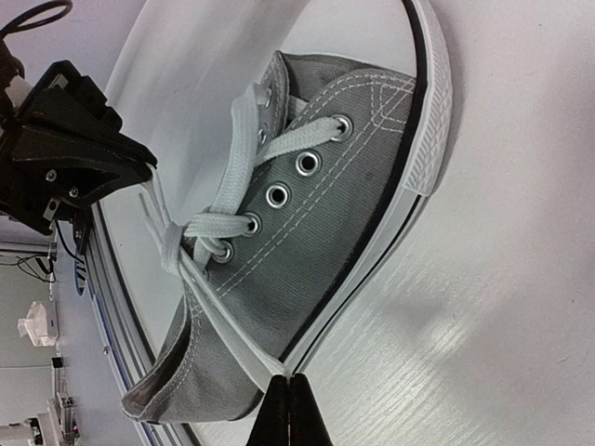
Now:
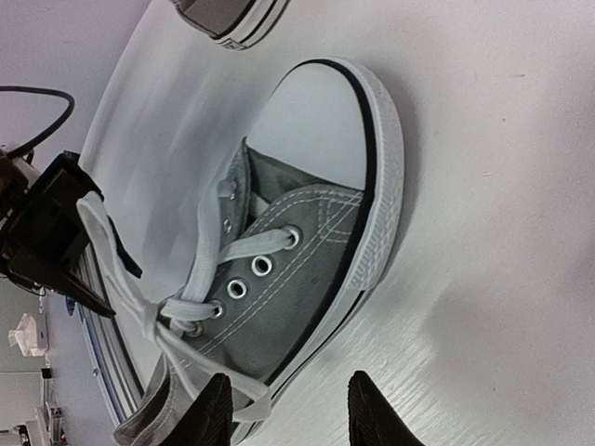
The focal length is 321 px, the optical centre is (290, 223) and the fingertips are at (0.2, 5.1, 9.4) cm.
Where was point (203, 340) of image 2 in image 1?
[233, 268]
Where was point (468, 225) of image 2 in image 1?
[522, 120]
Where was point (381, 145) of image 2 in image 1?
[428, 36]
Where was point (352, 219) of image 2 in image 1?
[406, 107]
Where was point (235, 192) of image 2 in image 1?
[271, 98]
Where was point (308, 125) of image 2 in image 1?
[350, 19]
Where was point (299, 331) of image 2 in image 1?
[351, 243]
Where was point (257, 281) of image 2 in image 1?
[302, 182]
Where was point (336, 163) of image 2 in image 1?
[384, 48]
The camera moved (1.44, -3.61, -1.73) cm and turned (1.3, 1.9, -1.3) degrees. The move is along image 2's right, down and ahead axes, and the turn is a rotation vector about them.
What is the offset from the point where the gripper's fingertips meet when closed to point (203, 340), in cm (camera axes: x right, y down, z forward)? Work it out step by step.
Same point in image 1: (233, 268)
Lens distortion: too large to triangulate
Depth: about 14.3 cm
Right of the camera: about -4.2 cm
Down from the camera: about 5.6 cm
Offset = (right, down, depth) - fingertips = (-4.2, 5.6, 14.3) - (0.2, 5.1, 9.4) = (-4.4, 0.5, 4.9) cm
Between the fingers? no
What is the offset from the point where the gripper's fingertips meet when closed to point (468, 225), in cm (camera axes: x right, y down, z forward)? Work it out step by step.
Same point in image 1: (522, 120)
Lens distortion: too large to triangulate
Depth: about 12.0 cm
Right of the camera: about 7.4 cm
Down from the camera: about 0.1 cm
Offset = (right, down, depth) - fingertips = (7.4, 0.1, 12.0) - (0.2, 5.1, 9.4) = (7.2, -5.0, 2.6) cm
Between the fingers? no
